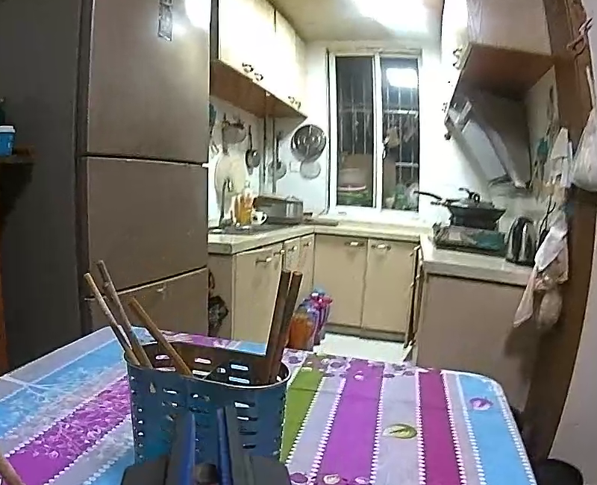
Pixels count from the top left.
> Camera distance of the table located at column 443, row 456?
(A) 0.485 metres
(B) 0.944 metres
(A)
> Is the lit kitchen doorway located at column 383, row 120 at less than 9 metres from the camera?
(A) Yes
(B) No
(A)
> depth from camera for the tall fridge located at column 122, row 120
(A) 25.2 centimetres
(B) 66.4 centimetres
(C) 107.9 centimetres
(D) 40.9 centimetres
(C)
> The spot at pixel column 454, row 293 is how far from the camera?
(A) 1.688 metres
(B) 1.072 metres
(A)
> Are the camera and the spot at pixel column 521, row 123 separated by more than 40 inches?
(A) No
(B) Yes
(B)
